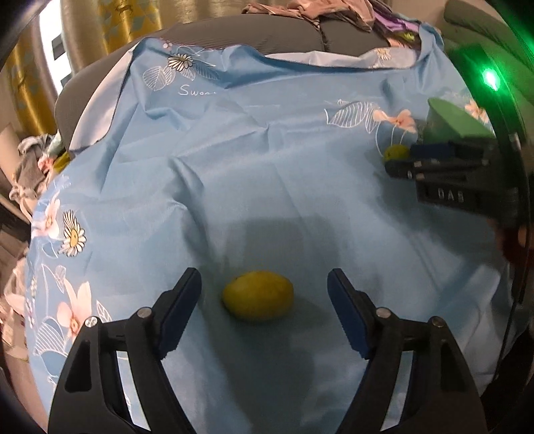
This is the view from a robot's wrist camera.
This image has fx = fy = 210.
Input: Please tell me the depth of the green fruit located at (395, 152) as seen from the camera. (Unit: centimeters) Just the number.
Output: 19.3
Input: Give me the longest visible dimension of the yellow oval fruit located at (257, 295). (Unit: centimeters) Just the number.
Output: 4.5
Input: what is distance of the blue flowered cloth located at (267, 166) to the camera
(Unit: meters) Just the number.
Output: 0.218
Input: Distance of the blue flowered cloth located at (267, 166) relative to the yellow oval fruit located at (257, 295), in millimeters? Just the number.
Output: 145
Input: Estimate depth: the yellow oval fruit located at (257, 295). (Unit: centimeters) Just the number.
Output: 11.3
